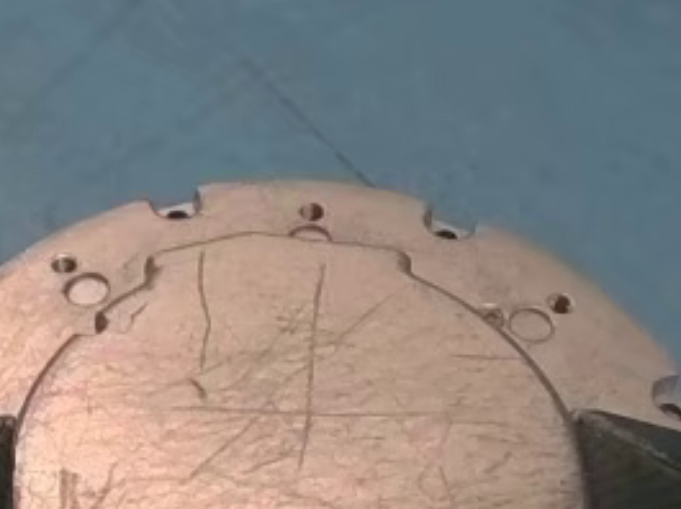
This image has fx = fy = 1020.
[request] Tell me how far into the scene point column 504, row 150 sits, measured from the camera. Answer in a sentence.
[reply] The distance between the lens and point column 504, row 150 is 0.207 m.
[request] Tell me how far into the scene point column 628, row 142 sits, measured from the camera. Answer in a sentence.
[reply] The distance between the lens and point column 628, row 142 is 0.212 m.
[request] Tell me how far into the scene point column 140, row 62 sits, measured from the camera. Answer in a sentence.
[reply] The distance between the lens and point column 140, row 62 is 0.214 m.
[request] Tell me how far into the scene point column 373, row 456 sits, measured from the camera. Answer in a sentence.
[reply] The distance between the lens and point column 373, row 456 is 0.098 m.
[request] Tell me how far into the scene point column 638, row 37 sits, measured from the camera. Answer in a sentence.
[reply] The distance between the lens and point column 638, row 37 is 0.236 m.
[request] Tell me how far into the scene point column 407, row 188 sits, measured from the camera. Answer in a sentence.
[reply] The distance between the lens and point column 407, row 188 is 0.196 m.
